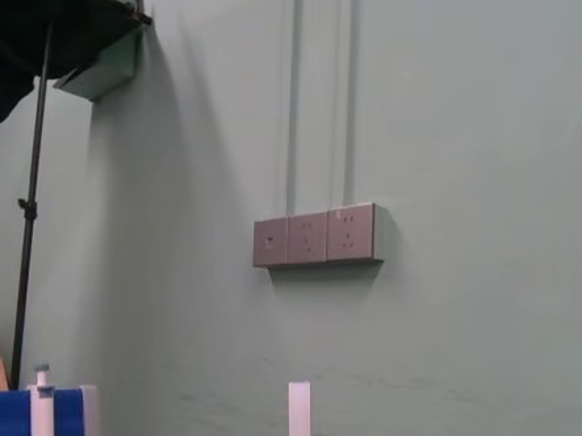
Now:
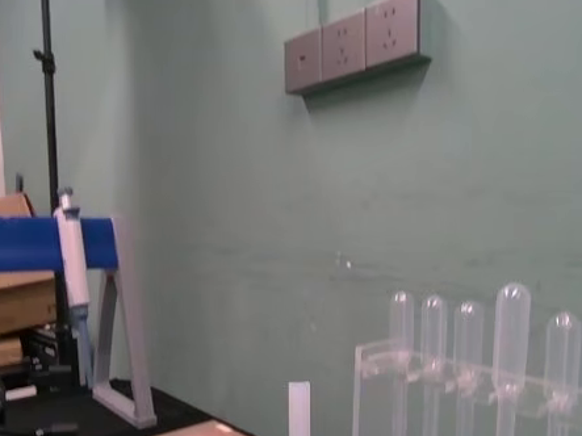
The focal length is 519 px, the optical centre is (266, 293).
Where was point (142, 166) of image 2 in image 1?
[108, 301]
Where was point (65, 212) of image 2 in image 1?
[39, 390]
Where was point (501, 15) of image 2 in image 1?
[442, 237]
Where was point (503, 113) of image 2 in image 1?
[445, 319]
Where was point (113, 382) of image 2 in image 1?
out of view
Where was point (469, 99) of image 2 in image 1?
[416, 301]
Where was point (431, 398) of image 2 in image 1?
out of view
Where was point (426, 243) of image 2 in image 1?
[376, 423]
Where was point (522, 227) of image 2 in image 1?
[462, 423]
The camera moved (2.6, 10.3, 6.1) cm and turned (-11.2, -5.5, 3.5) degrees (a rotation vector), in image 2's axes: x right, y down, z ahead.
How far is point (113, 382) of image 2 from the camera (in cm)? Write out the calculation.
In image 1: out of view, so can't triangulate
Depth by eye ≈ 85.8 cm
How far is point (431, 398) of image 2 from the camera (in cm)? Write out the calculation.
In image 1: out of view, so can't triangulate
Depth by eye ≈ 28.9 cm
